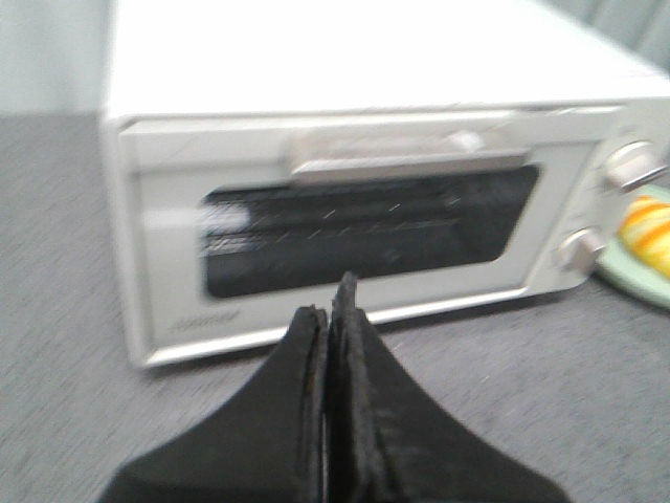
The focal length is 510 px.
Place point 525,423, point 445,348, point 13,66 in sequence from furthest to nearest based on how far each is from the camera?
point 13,66
point 445,348
point 525,423

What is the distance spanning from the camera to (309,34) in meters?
0.336

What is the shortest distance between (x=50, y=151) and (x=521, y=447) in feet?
1.734

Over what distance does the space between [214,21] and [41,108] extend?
1.240ft

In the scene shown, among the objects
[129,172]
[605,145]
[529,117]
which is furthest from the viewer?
[605,145]

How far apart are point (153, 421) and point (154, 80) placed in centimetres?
21.3

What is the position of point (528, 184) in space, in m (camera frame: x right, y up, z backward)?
(0.128, 0.029, -0.343)

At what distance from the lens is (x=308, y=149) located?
253 mm

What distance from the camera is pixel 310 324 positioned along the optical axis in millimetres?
112

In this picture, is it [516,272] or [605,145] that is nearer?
[605,145]

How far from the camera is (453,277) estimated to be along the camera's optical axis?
15.25 inches

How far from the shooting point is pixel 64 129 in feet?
1.929

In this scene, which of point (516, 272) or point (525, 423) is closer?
point (525, 423)

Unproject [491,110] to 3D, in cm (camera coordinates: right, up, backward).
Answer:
(8.8, 6.7, -29.3)

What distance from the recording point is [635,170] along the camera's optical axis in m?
0.348

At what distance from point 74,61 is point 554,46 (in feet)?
1.633

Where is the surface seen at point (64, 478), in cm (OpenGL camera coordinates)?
(-15.7, -14.4, -29.9)

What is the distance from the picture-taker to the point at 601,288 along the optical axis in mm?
489

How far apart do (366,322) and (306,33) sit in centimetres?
27.1

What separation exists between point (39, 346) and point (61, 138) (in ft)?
0.958

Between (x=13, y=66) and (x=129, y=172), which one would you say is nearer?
(x=129, y=172)

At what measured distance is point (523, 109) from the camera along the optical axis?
0.980 feet

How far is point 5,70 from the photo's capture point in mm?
563
